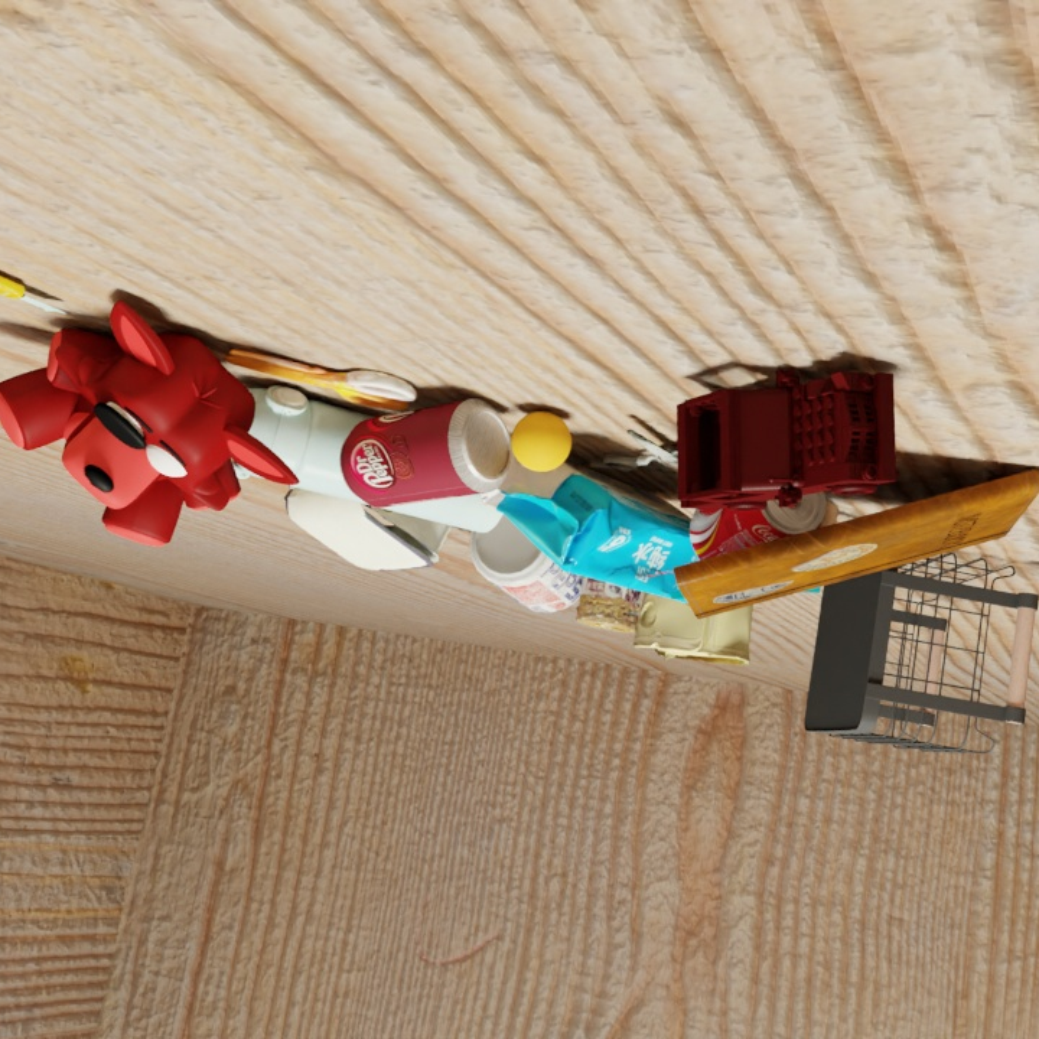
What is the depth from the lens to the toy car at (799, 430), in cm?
73.2
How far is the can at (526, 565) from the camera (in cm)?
118.1
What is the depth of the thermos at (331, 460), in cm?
98.5
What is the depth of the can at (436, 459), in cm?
90.3
